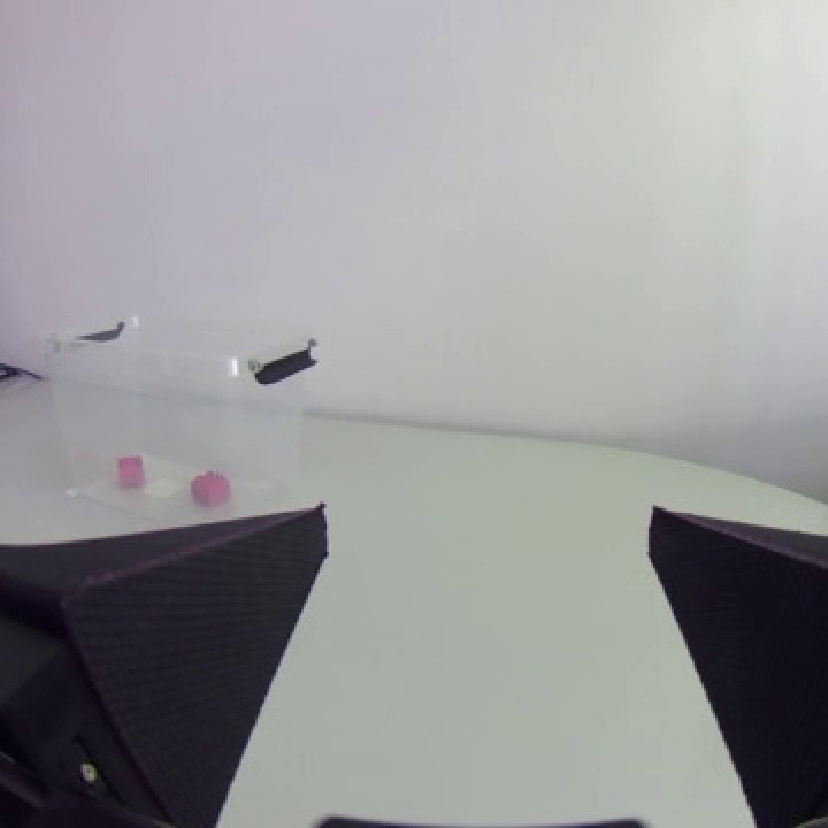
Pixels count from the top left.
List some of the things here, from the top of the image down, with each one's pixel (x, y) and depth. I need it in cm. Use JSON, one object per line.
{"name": "clear plastic box", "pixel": [175, 422], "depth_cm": 38.1}
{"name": "pink cube", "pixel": [210, 488], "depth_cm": 40.7}

